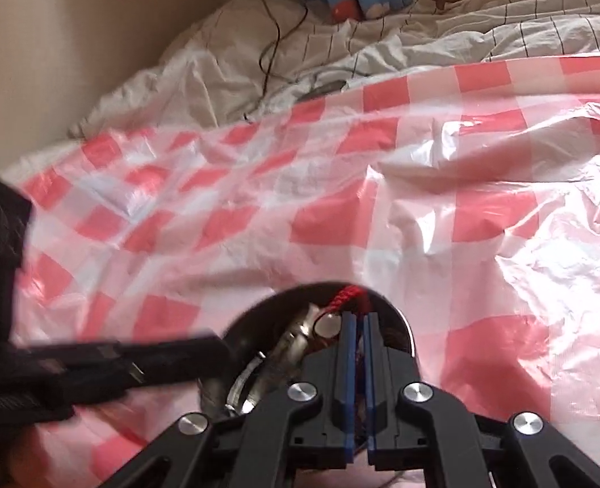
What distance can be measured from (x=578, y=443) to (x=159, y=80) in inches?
27.38

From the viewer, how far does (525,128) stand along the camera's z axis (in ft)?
0.72

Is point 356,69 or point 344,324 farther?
point 356,69

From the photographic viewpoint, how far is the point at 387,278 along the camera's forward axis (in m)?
0.20

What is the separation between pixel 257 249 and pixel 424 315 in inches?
4.88

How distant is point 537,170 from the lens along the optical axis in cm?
20.1

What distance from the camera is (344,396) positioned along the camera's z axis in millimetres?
77

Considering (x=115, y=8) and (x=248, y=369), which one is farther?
(x=115, y=8)

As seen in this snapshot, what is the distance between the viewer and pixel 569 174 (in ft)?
0.61

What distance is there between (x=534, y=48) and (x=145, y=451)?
1.758ft

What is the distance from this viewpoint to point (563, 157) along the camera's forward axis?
7.68 inches

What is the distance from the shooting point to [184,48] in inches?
24.20

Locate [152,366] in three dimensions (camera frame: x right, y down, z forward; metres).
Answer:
(-0.058, 0.046, 0.121)

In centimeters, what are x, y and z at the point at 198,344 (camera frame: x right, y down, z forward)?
(-4.2, 4.1, 13.6)

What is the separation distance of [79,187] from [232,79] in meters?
0.36

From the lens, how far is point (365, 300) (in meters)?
0.15

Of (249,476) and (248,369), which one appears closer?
(249,476)

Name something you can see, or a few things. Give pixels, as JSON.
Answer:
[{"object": "red cord", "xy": [344, 299]}]
